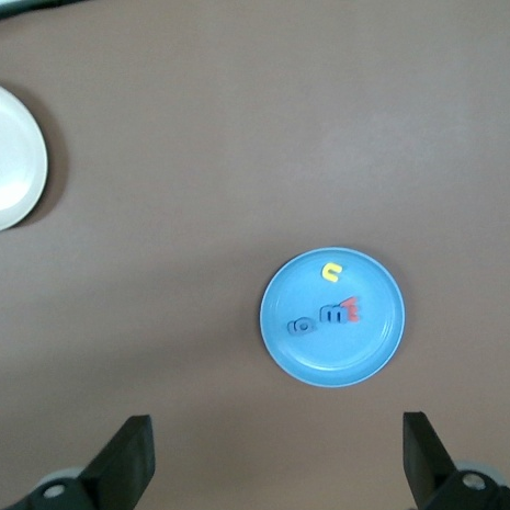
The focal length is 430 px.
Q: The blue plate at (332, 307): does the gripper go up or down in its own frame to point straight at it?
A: down
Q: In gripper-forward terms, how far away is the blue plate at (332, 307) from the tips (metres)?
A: ~0.433 metres
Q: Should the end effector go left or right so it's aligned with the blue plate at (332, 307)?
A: right
